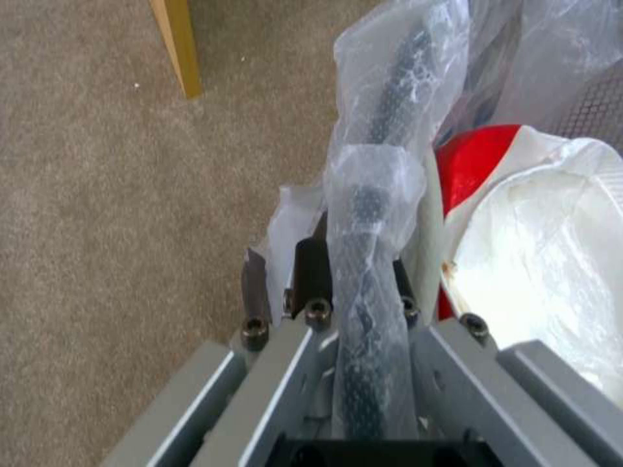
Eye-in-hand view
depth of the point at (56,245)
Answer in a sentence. Looking through the camera, the point at (56,245) is about 0.355 m away.
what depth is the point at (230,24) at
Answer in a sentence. Looking through the camera, the point at (230,24) is about 0.491 m away.
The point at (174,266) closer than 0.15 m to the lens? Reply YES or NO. NO
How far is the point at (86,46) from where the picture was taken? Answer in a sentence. The range from the camera to the point at (86,46) is 0.444 m.
